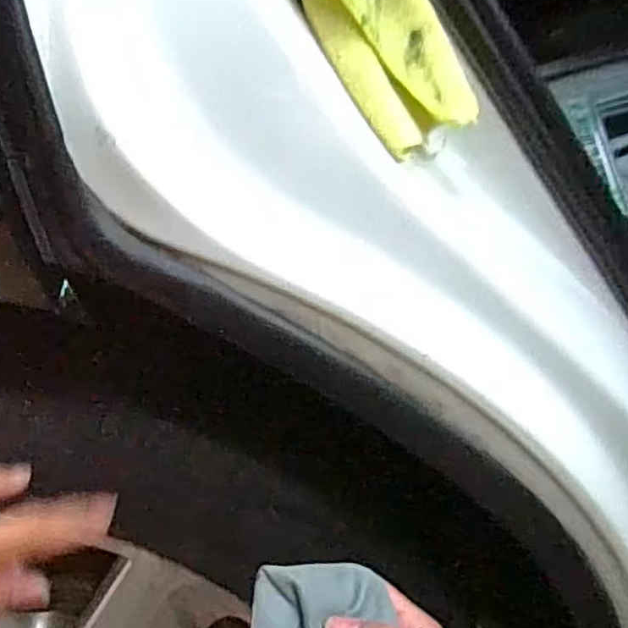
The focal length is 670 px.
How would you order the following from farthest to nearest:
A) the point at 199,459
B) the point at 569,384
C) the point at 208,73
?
the point at 199,459
the point at 569,384
the point at 208,73

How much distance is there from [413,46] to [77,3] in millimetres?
168

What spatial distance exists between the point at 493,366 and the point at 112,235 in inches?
8.63

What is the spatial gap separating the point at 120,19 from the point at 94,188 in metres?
0.079

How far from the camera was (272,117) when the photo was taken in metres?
0.340

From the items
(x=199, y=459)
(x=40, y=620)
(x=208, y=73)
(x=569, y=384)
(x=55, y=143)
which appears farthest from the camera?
(x=40, y=620)

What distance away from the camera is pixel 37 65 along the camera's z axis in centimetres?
28.4

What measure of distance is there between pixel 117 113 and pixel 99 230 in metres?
0.053

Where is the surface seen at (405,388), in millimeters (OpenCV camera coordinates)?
(45, 39, 346)

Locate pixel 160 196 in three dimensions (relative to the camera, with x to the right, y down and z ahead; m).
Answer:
(-0.073, -0.054, 0.312)

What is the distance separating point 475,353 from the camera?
0.382 metres

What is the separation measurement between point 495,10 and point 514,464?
0.254 m

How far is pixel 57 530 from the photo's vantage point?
294 millimetres

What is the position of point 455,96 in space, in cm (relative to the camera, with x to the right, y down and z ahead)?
(7.2, -11.3, 37.0)

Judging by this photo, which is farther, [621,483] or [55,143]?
[621,483]

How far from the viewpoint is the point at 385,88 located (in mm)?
355

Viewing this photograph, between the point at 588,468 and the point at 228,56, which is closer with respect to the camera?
the point at 228,56

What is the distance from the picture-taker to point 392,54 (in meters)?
0.361

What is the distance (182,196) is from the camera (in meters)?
0.321

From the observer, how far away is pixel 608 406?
397 mm

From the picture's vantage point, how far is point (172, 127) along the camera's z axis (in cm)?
31.9

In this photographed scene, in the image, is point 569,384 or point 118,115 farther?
point 569,384

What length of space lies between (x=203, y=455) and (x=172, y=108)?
240 millimetres
